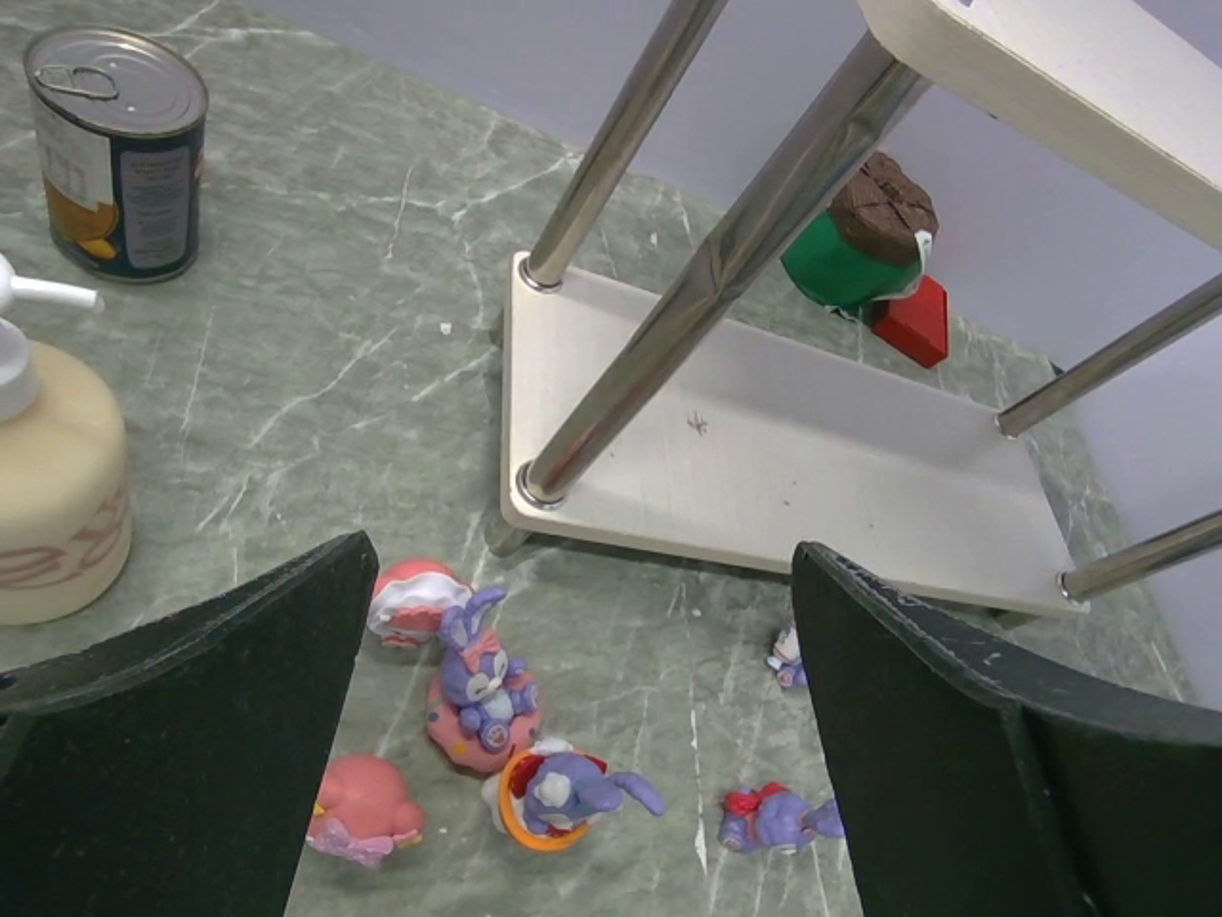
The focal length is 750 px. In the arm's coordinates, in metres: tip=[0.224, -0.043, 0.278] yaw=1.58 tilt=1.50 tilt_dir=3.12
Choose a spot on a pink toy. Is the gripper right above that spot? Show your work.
Pink toy: pixel (367, 816)
Where the gripper would land: (348, 771)
Gap right in the picture ≈ 0.011 m
Gap up in the picture ≈ -0.016 m
Picture right, in the arm's axes = (cos(yaw), sin(yaw)) = (cos(1.58), sin(1.58)) = (-0.009, 1.000)
Picture up, in the arm's axes = (-sin(yaw), cos(yaw)) = (-1.000, -0.009)
Move = gap right * picture right + gap up * picture up = 0.011 * (-0.009, 1.000) + (-0.016) * (-1.000, -0.009) = (0.016, 0.011) m
New position = tip + move = (0.224, -0.043) + (0.016, 0.011) = (0.240, -0.032) m
Length of the move = sqrt(0.016^2 + 0.011^2) = 0.019 m
Lined up (within 0.02 m)? 0.019 < 0.02, so yes
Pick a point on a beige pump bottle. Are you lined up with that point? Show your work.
Beige pump bottle: pixel (65, 516)
Where the gripper would land: (348, 771)
Gap right in the picture ≈ -0.122 m
Gap up in the picture ≈ 0.062 m
Picture right, in the arm's axes = (cos(yaw), sin(yaw)) = (cos(1.58), sin(1.58)) = (-0.009, 1.000)
Picture up, in the arm's axes = (-sin(yaw), cos(yaw)) = (-1.000, -0.009)
Move = gap right * picture right + gap up * picture up = -0.122 * (-0.009, 1.000) + 0.062 * (-1.000, -0.009) = (-0.061, -0.123) m
New position = tip + move = (0.224, -0.043) + (-0.061, -0.123) = (0.163, -0.166) m
Length of the move = sqrt((-0.061)^2 + (-0.123)^2) = 0.137 m
Lined up (within 0.02 m)? 0.137 >= 0.02, so no
